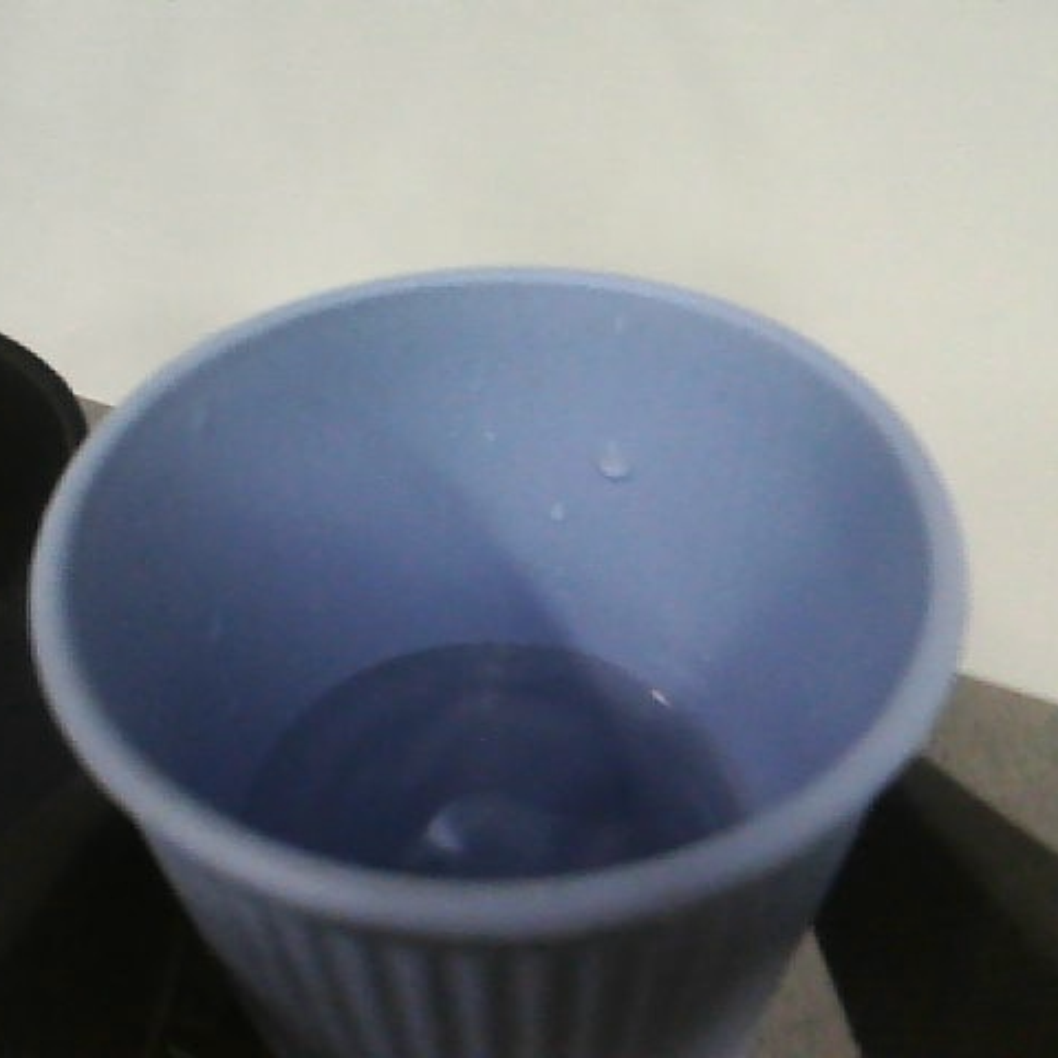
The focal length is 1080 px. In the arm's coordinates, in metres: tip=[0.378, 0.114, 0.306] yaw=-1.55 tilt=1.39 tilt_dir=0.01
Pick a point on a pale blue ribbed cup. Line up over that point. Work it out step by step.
Pale blue ribbed cup: pixel (358, 483)
Where the gripper would land: (505, 907)
Offset right in the picture ~ -0.018 m
Offset up in the picture ~ 0.026 m
Picture right, in the arm's axes = (cos(yaw), sin(yaw)) = (cos(-1.55), sin(-1.55)) = (0.021, -1.000)
Picture up, in the arm's axes = (-sin(yaw), cos(yaw)) = (1.000, 0.021)
Move = offset right * picture right + offset up * picture up = -0.018 * (0.021, -1.000) + 0.026 * (1.000, 0.021) = (0.026, 0.019) m
Goal = tip + move = (0.378, 0.114) + (0.026, 0.019) = (0.404, 0.133) m
Length of the move = sqrt(0.026**2 + 0.019**2) = 0.032 m
Lined up before moving (within 0.02 m)? 0.032 >= 0.02, so no
